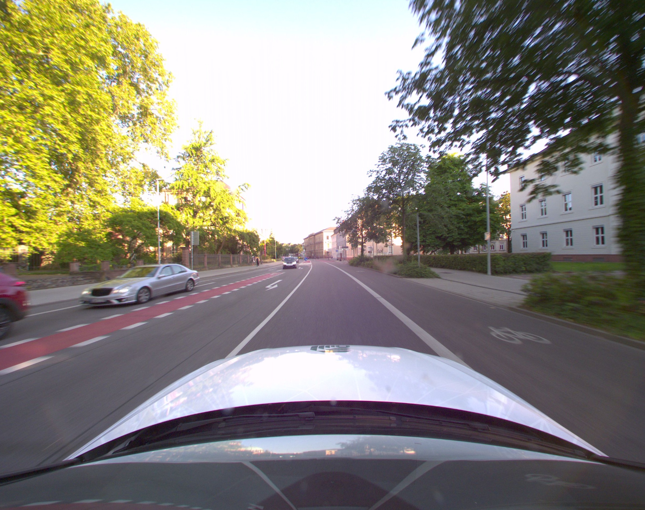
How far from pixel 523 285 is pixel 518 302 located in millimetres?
647

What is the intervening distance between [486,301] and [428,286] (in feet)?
14.2

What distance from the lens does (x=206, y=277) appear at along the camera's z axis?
21271 millimetres

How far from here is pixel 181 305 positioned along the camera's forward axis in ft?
26.9

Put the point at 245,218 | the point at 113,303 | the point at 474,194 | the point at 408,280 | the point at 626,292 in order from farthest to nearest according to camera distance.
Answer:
the point at 245,218 > the point at 474,194 > the point at 408,280 > the point at 113,303 > the point at 626,292

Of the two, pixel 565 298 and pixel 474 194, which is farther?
pixel 474 194

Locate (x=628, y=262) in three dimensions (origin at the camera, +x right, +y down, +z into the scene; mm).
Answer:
(5962, 164, 4770)

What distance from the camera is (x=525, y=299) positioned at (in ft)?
21.4

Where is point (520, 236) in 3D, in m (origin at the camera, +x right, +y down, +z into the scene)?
(27.23, -2.43, 34.01)

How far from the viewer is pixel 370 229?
3136cm

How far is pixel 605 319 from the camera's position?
15.4 feet

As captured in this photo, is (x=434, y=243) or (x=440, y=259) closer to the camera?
(x=440, y=259)

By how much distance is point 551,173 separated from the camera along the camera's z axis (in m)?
6.11

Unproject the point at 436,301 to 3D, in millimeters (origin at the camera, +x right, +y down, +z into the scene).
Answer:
(3541, 1542, 7809)

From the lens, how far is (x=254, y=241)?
46.8 meters

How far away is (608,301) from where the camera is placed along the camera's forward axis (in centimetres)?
486

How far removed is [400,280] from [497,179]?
9006 millimetres

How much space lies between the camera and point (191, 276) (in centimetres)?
1174

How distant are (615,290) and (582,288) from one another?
1.59 feet

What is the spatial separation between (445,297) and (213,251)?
40.4 metres

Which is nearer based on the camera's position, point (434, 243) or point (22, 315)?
point (22, 315)

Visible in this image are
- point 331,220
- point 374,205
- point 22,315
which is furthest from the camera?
point 331,220

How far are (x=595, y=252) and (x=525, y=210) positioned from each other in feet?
34.1
